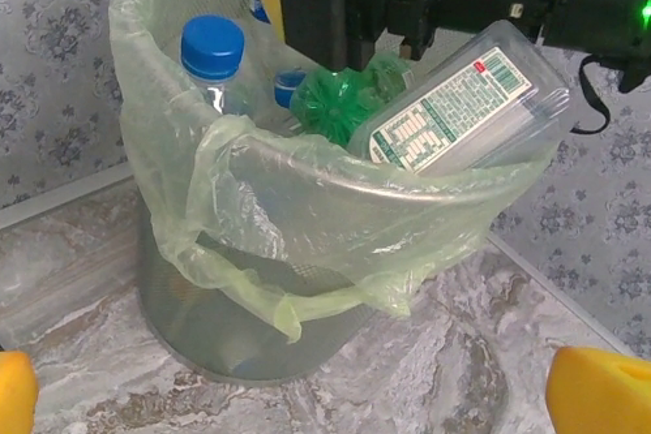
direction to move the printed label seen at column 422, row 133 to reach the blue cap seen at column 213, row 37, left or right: left
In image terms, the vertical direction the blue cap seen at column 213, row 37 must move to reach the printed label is down.
